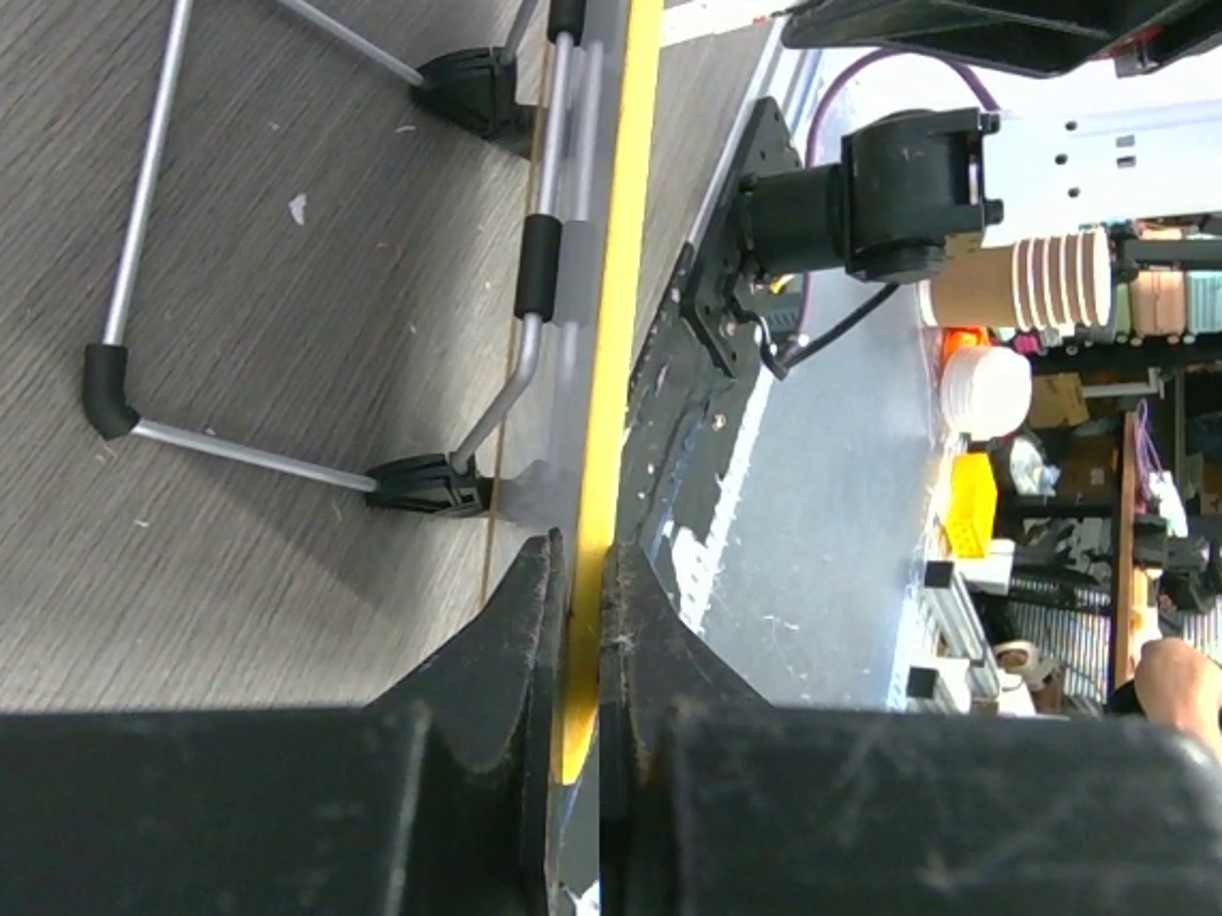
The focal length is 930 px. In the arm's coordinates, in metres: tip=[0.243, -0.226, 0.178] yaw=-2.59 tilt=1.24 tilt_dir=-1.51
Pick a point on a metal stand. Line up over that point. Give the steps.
Metal stand: pixel (461, 86)
Going straight down, the gripper lands at: (79, 552)
Error right in the image: about 0.123 m
Error up in the image: about 0.178 m
Image right, in the arm's axes = (cos(yaw), sin(yaw)) = (cos(-2.59), sin(-2.59)) = (-0.852, -0.524)
Image up, in the arm's axes = (-sin(yaw), cos(yaw)) = (0.524, -0.852)
Move = error right * image right + error up * image up = 0.123 * (-0.852, -0.524) + 0.178 * (0.524, -0.852) = (-0.012, -0.216) m
Target = tip + move = (0.243, -0.226) + (-0.012, -0.216) = (0.231, -0.442) m
Length of the move = sqrt((-0.012)^2 + (-0.216)^2) = 0.216 m
Already lined up (within 0.02 m)? 0.216 >= 0.02, so no
